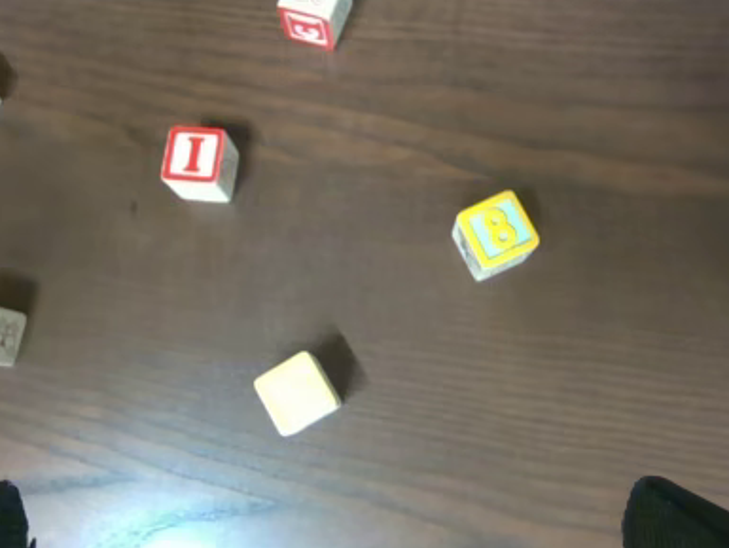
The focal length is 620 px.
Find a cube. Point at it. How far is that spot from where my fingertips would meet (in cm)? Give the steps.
Where the fingertips would meet: at (314, 528), depth ≈ 9.5 cm
Cube: at (294, 389), depth ≈ 28.7 cm
Ahead = object depth - fingertip depth = 28.7 - 9.5 = 19.2 cm
Right of the fingertips ≈ -1.0 cm
Down from the fingertips ≈ 0.6 cm
Straight-line distance = √(ahead² + right² + down²) = √(19.2² + (-1.0)² + 0.6²) = 19.2 cm
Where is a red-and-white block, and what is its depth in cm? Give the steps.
Pixel: (201, 152)
Edge pixels: (165, 157), (236, 170)
Apparent size = √((236 - 165)² + (170 - 157)²) = 72 px
Physical size ≈ 3.7 cm
Distance = focal length × physical size / apparent size = 620 × 3.7 / 72 = 31.9 cm
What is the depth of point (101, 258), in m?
0.344
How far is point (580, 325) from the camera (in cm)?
30.3
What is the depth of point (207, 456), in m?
0.318
